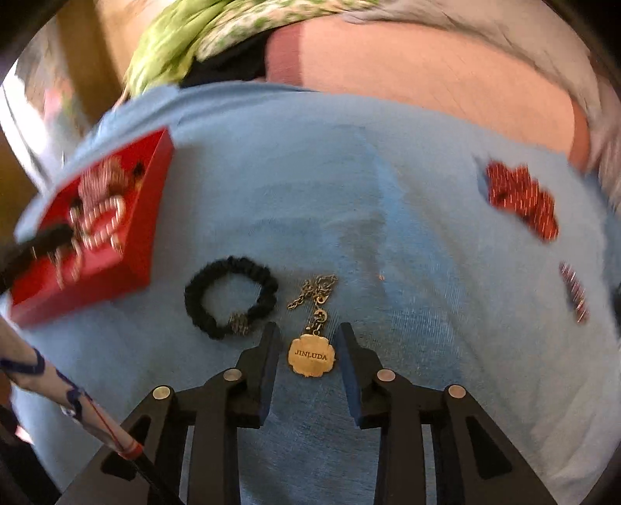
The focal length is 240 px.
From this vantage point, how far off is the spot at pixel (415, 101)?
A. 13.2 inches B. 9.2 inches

A.

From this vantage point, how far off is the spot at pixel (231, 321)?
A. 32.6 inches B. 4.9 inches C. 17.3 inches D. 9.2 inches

B.

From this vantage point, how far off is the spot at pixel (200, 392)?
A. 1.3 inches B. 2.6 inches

B.

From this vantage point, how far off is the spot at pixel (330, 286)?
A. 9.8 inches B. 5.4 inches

B.

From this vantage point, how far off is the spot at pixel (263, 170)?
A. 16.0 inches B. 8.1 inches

B.

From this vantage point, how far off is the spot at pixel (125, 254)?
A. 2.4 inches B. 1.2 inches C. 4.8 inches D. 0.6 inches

C.

